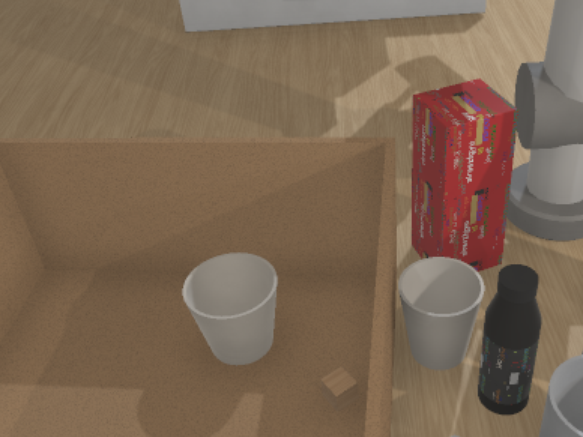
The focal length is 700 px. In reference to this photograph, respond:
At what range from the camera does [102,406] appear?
647 millimetres

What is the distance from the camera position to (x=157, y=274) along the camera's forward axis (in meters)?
0.780

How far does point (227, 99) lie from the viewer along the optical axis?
3.553 ft

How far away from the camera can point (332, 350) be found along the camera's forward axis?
667 millimetres

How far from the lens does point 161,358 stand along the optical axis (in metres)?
0.684

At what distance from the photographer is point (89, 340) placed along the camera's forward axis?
2.339ft

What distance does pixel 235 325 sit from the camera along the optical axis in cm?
61.7

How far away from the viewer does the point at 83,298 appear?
76.2cm
